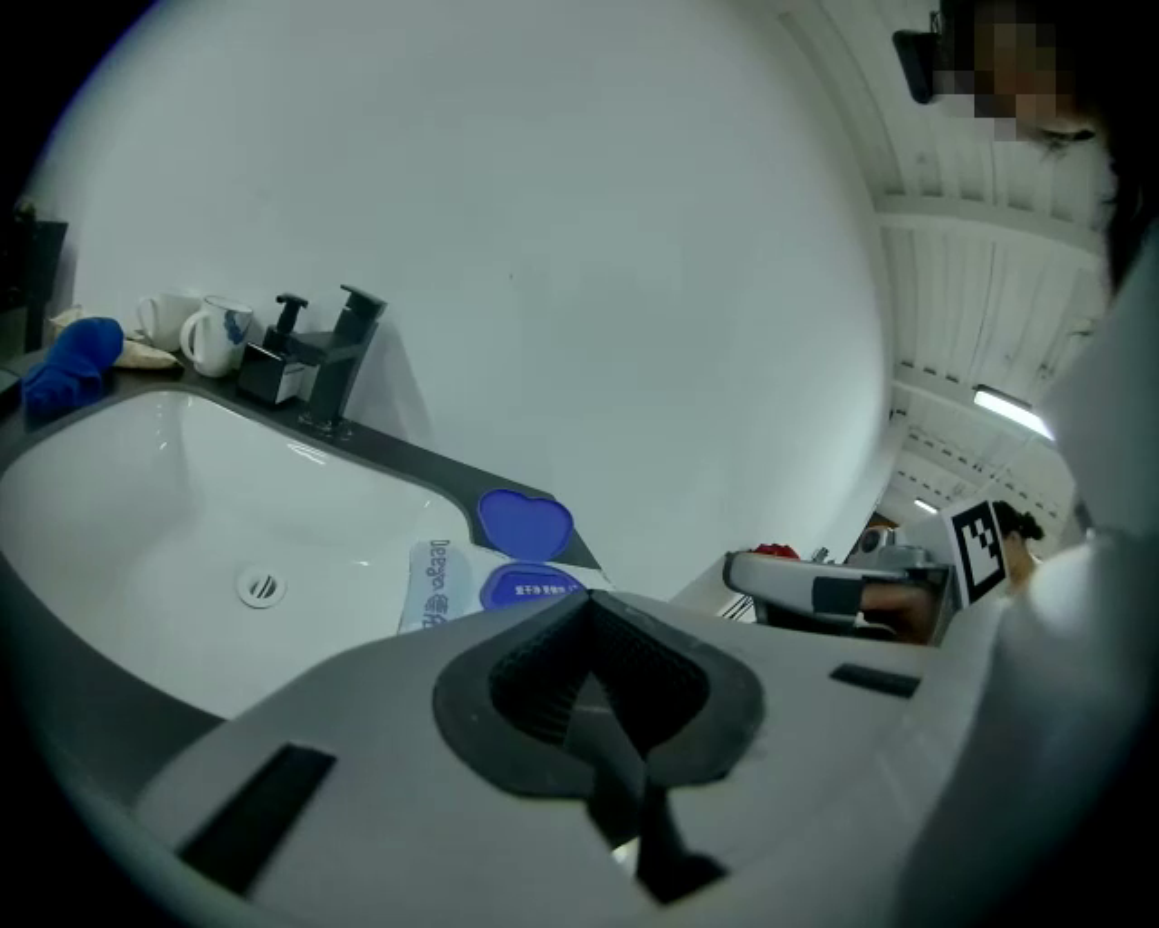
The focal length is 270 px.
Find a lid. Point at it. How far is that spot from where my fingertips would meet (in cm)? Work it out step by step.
Where the fingertips would meet: pixel (600, 587), depth ≈ 11.0 cm
Lid: pixel (529, 530), depth ≈ 28.4 cm
Ahead = object depth − fingertip depth = 28.4 − 11.0 = 17.4 cm
Right of the fingertips ≈ -6.4 cm
Down from the fingertips ≈ 2.0 cm
Distance = √(ahead² + right² + down²) = √(17.4² + (-6.4)² + 2.0²) = 18.6 cm
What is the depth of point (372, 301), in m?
0.25
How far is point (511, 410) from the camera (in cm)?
44.3
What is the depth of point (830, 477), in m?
1.37
